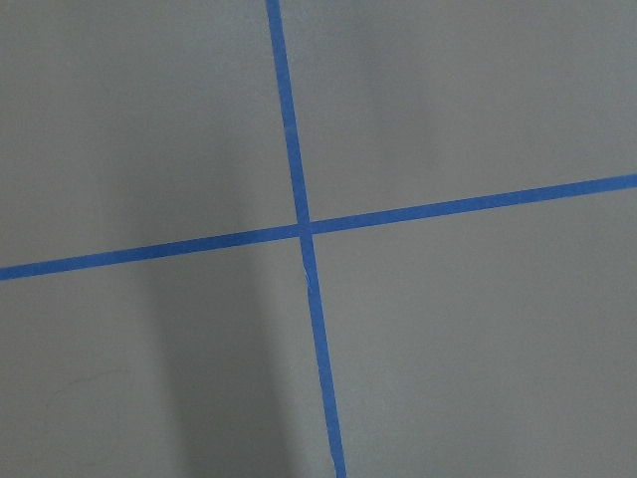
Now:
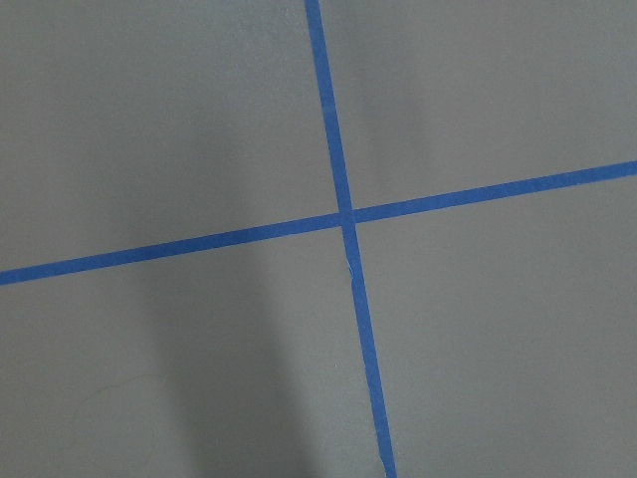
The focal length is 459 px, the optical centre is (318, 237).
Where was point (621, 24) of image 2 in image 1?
[562, 57]
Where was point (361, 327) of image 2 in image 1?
[316, 331]
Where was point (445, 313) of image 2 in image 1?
[394, 320]
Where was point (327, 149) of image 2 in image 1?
[289, 166]
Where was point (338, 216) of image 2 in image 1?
[296, 227]
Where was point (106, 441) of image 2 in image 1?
[75, 431]
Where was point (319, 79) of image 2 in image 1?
[283, 101]
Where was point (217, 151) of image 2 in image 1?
[187, 165]
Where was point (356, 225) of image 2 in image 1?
[313, 236]
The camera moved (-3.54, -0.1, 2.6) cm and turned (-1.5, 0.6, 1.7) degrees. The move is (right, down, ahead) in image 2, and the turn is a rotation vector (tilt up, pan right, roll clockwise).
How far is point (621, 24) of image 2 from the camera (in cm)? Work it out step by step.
Same point in image 1: (562, 57)
Lens distortion: small
Corrected for the turn = (562, 57) rotated by (1.5, -0.6, -1.7) degrees = (553, 37)
Parallax in x = 553 − 621 = -68 px
Pixels from centre = 553 − 318 = 235 px
Depth = (focal length × move right − pixels from centre × move ahead) / parallax = (459 × (-3.54) − 235 × 2.6) / (-68) = (-1624.86 − 611) / (-68) = -2235.86 / (-68) = 32.9 cm
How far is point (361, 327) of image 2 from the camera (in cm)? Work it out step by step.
Same point in image 1: (316, 331)
Lens distortion: small
Corrected for the turn = (316, 331) rotated by (1.5, -0.6, -1.7) degrees = (314, 319)
Parallax in x = 314 − 361 = -47 px
Pixels from centre = 314 − 318 = -4 px
Depth = (focal length × move right − pixels from centre × move ahead) / parallax = (459 × (-3.54) − (-4) × 2.6) / (-47) = (-1624.86 − (-10.4)) / (-47) = -1614.46 / (-47) = 34.4 cm
